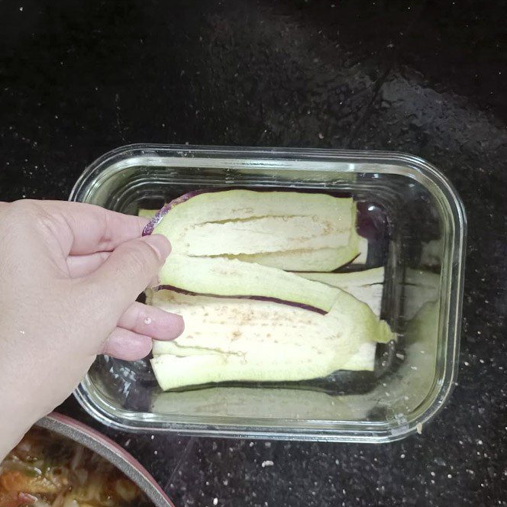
Looking through the camera, the glass baking dish is about 481 mm away.
The glass baking dish measures 203 mm across.
